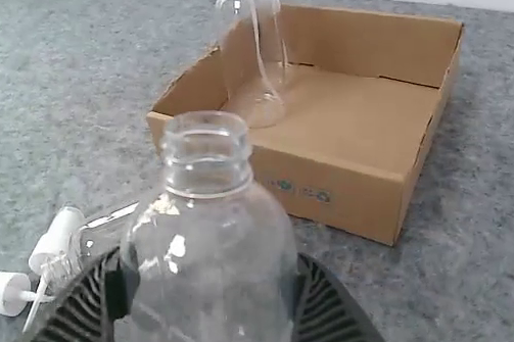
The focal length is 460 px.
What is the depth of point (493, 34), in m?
0.384
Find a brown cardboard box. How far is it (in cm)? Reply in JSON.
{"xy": [372, 74], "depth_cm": 35.5}
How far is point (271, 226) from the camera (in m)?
0.119
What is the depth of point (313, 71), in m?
0.375
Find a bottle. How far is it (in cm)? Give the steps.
Pixel: (208, 250)
Endpoints: (122, 262), (295, 262)
Size in the image = 295 - 122 = 173 px
Actual size: about 4.5 cm
Depth = focal length * actual size / size in the image = 460 * 4.5 / 173 = 12.0 cm
